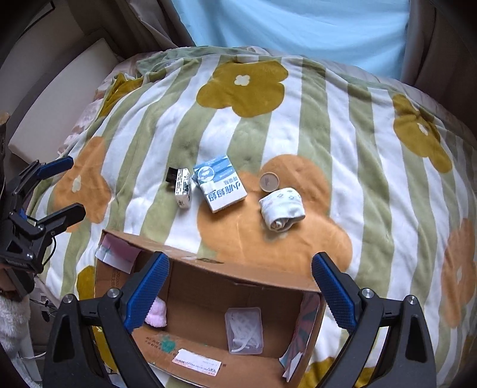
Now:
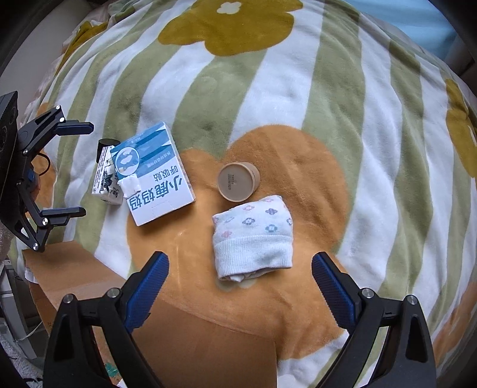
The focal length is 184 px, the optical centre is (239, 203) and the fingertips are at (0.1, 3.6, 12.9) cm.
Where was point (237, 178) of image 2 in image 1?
[270, 179]
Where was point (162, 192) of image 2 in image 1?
[229, 190]
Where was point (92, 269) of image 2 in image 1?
[167, 250]
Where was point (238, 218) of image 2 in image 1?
[274, 196]
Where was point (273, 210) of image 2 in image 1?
[291, 191]
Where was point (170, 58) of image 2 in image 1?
[213, 117]
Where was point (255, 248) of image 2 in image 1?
[286, 206]
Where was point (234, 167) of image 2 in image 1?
[268, 174]
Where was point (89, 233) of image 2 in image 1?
[158, 231]
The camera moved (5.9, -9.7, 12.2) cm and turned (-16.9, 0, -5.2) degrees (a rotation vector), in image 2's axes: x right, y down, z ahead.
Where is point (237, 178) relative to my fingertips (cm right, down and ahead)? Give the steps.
In image 1: (270, 179)
Lens distortion: small
Corrected for the turn = (270, 179) rotated by (16.9, 0, 5.2) degrees = (277, 123)
Shift in y = 123 - 178 = -55 px
Pixels from centre = 123 - 203 = -80 px
Depth = (focal length × move down - pixels from centre × move ahead) / shift = (184 × (-9.7) - (-80) × 12.2) / (-55) = (-1784.8 - (-976)) / (-55) = -808.8 / (-55) = 14.7 cm
Right of the camera = (x - centre x) × depth / focal length = (237 - 239) × 14.7 / 184 = -0.2 cm
Down from the camera = (y - centre y) × depth / focal length = (178 - 203) × 14.7 / 184 = -2.0 cm
From the fingertips = (right, down, depth) - fingertips = (-0.2, -2.0, 14.7) - (0.1, 3.6, 12.9) = (-0.3, -5.6, 1.8) cm
Between the fingers? no
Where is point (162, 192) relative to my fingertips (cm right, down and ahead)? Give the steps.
In image 1: (229, 190)
Lens distortion: too large to triangulate
Estimated depth ≈ 15.2 cm
Right of the camera ≈ -6.8 cm
Down from the camera ≈ -1.0 cm
From the fingertips = (right, down, depth) - fingertips = (-6.8, -1.0, 15.2) - (0.1, 3.6, 12.9) = (-6.9, -4.6, 2.3) cm
Between the fingers? no
